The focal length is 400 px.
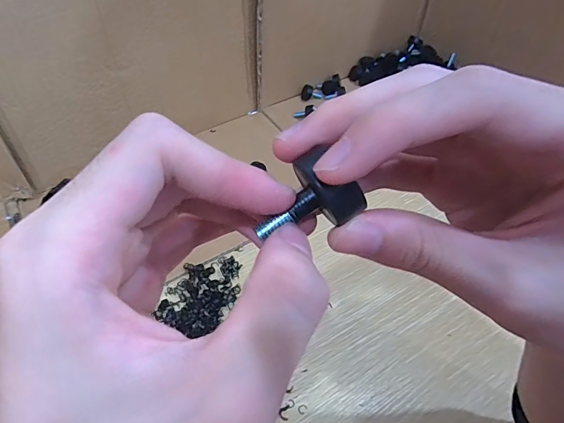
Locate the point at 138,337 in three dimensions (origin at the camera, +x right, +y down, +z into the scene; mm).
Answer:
(-34, 29, 93)

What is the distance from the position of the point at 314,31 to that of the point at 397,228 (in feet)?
1.99

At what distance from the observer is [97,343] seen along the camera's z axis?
8.6cm

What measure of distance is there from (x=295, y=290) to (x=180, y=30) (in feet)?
1.69

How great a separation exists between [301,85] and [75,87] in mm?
377

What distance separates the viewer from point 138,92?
53.8 centimetres

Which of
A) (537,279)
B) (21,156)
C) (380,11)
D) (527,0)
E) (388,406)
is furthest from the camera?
(380,11)

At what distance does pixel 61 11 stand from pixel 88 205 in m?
0.46

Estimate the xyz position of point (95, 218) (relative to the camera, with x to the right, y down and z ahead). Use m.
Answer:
(-0.041, 0.001, 0.086)

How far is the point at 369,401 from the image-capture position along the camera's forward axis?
15.12 inches

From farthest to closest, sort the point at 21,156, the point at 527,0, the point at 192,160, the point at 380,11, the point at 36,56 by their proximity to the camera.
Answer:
the point at 380,11 > the point at 527,0 > the point at 21,156 > the point at 36,56 > the point at 192,160

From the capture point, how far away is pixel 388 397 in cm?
38.8

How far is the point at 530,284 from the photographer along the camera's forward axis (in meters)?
0.13

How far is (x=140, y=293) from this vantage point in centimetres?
13.0

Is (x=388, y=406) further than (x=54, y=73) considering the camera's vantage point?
No

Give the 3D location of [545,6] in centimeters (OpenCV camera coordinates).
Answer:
(37.0, -29.1, 58.9)

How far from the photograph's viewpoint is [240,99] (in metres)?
0.64

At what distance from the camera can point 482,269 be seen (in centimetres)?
12.8

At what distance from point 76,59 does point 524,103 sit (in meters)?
0.51

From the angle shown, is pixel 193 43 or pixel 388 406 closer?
pixel 388 406

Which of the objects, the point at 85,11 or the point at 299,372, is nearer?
the point at 299,372

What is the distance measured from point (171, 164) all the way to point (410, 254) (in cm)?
7.9

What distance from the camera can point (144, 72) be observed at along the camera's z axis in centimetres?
52.8
